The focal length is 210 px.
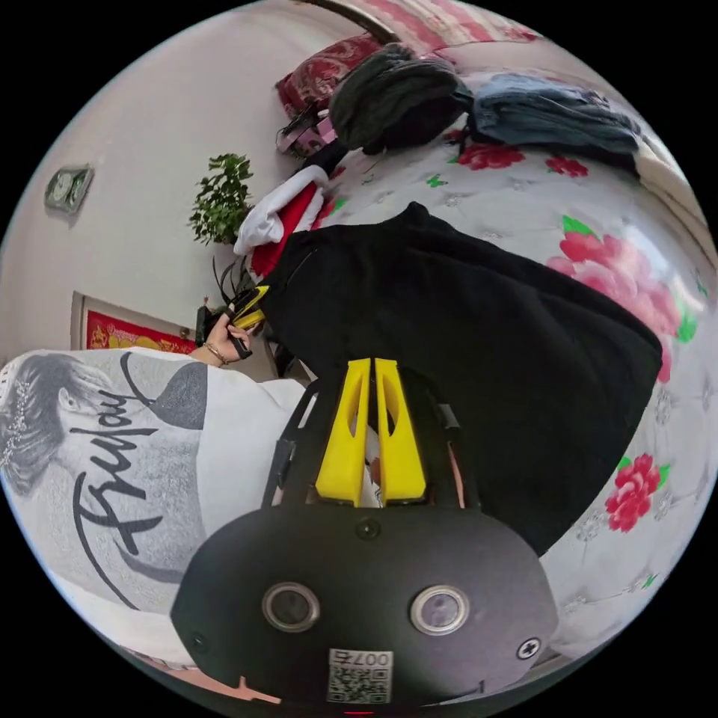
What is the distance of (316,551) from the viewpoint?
3.9cm

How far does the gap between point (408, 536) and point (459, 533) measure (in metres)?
0.013

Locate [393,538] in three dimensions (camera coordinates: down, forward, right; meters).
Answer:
(0.042, 0.041, 0.009)

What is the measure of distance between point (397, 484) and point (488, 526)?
0.030m

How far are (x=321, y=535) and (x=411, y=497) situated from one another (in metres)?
0.030

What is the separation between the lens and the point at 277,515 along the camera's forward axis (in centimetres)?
4.6

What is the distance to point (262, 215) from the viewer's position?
1.481 ft

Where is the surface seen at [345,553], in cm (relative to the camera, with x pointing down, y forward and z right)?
(4.5, 3.9, -0.3)

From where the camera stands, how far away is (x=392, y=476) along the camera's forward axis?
0.203 ft

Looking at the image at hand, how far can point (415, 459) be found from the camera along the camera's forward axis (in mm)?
66

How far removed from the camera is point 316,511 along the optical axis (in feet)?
0.157

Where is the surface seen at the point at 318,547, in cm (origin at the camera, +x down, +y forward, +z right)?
(4.5, 4.0, -1.0)

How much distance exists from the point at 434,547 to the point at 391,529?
0.012 m

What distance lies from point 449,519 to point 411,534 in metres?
0.011

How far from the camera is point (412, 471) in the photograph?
6.2 centimetres

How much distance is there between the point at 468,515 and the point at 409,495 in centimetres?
1.9

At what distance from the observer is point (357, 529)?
44 millimetres

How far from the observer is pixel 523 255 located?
18.5 centimetres
